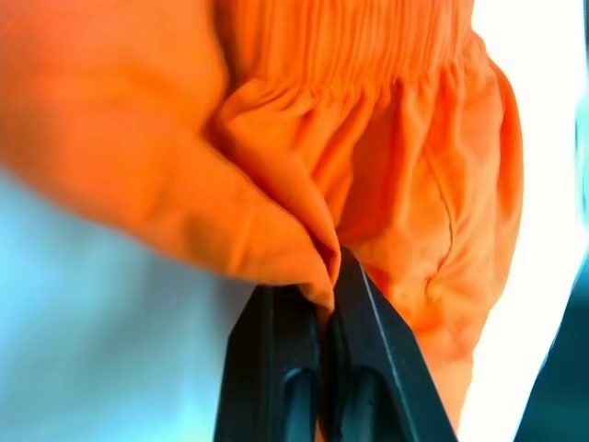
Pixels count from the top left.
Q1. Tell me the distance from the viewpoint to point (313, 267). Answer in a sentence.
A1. Its depth is about 6.6 centimetres.

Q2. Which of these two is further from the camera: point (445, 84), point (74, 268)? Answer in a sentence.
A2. The more distant is point (445, 84).

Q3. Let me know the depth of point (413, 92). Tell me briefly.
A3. About 9.6 centimetres from the camera.

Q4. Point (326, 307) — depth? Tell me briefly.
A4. Around 6.5 centimetres.

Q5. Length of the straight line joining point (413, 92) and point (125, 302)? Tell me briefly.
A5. About 8.8 centimetres.

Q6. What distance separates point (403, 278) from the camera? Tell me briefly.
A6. 10.4 centimetres, roughly.

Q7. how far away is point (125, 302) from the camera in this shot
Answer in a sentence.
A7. I'd estimate 8.0 centimetres.

